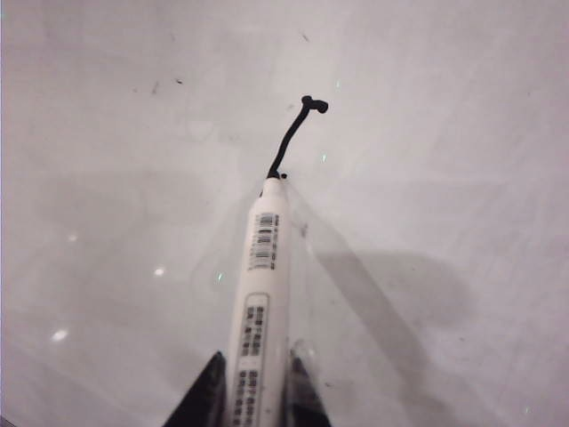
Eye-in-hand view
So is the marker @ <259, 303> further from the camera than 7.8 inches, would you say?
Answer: no
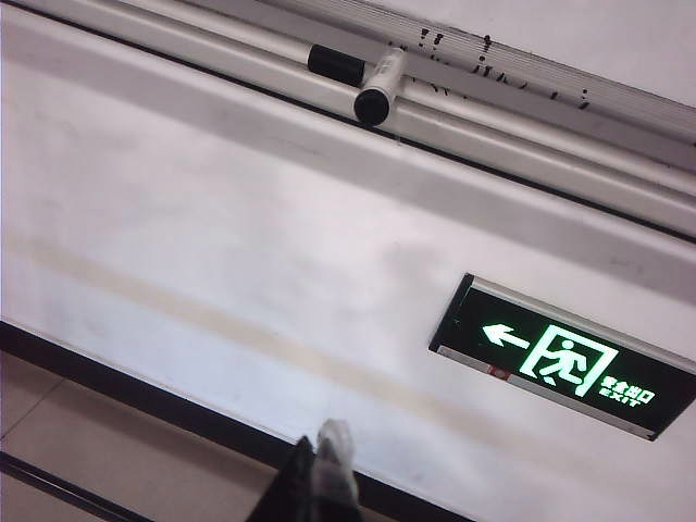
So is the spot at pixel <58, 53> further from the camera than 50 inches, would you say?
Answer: no
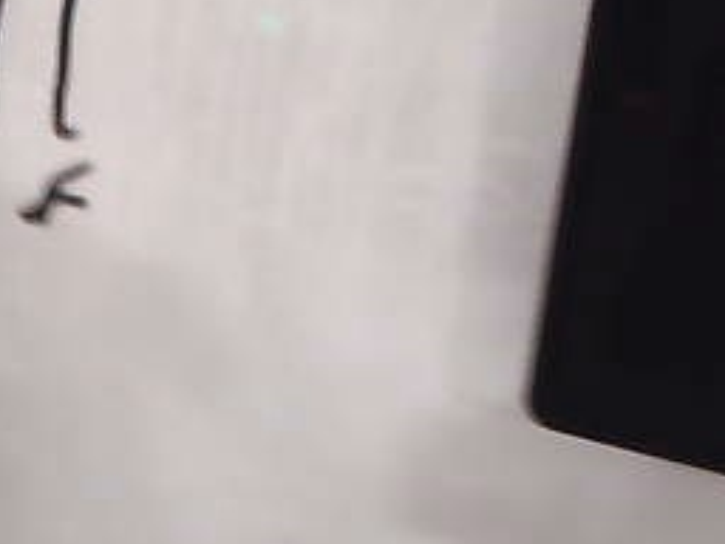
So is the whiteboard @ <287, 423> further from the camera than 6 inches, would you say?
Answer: yes
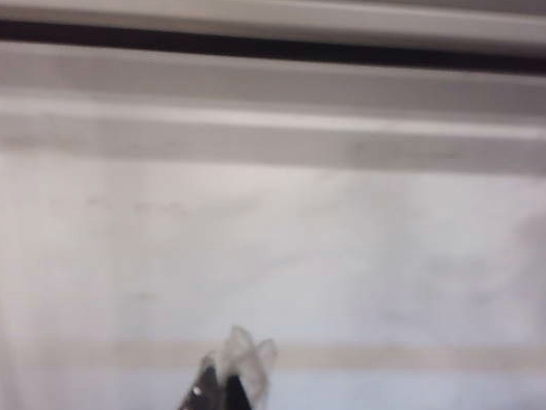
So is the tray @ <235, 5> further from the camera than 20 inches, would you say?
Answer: no
